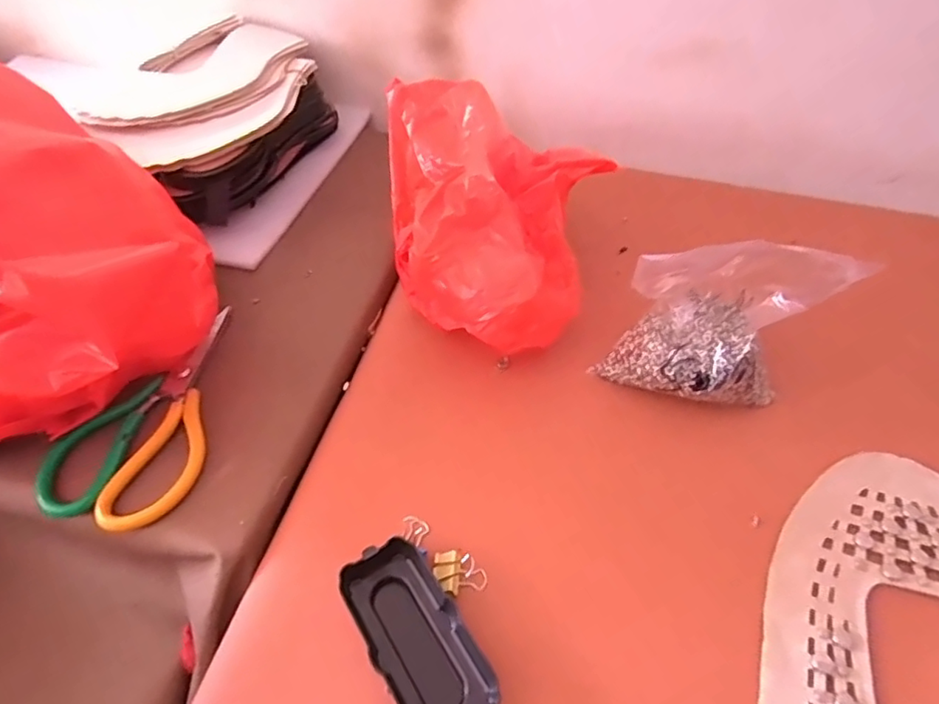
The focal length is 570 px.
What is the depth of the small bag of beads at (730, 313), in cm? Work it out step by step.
Edges: (591, 371), (878, 266)
Real span across the line of sight ≈ 22.7 cm
Span in pixels = √((878 − 591)² + (371 − 266)²) = 306 px
Depth = focal length × real span / span in pixels = 570 × 22.7 / 306 = 42.3 cm
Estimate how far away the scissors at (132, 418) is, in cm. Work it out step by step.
Edges: (34, 484), (221, 333)
Real span across the line of sight ≈ 17.7 cm
Span in pixels = √((221 − 34)² + (484 − 333)²) = 240 px
Depth = focal length × real span / span in pixels = 570 × 17.7 / 240 = 42.0 cm
